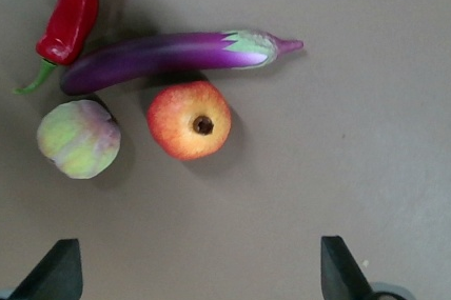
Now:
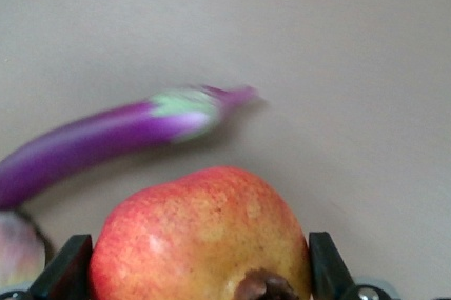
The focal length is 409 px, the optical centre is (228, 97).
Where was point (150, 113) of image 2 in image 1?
[222, 45]
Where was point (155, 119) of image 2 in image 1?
[225, 51]
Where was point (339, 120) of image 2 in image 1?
[356, 76]
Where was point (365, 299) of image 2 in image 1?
on the gripper
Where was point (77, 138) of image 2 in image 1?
[160, 53]
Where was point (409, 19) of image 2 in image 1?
[422, 13]
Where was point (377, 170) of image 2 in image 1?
[373, 114]
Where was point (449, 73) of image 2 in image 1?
[437, 59]
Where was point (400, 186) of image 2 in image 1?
[385, 128]
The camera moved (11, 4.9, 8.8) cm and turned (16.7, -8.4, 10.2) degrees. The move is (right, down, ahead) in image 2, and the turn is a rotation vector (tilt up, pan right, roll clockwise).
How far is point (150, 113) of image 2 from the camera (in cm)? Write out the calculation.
Match in image 1: (222, 45)
Lens distortion: small
Without the rotation = (222, 45) rotated by (-16.7, 8.4, -10.2) degrees = (284, 161)
Disparity in x = 284 - 150 = 134 px
Pixels from centre = 284 - 228 = 56 px
Depth = (focal length * move right - pixels from centre * move ahead) / disparity = (409 * 11 - 56 * 8.8) / 134 = (4499 - 492.8) / 134 = 4006.2 / 134 = 29.9 cm
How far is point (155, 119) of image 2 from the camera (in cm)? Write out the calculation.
Match in image 1: (225, 51)
Lens distortion: small
Without the rotation = (225, 51) rotated by (-16.7, 8.4, -10.2) degrees = (288, 167)
Disparity in x = 288 - 155 = 133 px
Pixels from centre = 288 - 228 = 60 px
Depth = (focal length * move right - pixels from centre * move ahead) / disparity = (409 * 11 - 60 * 8.8) / 133 = (4499 - 528) / 133 = 3971 / 133 = 29.9 cm
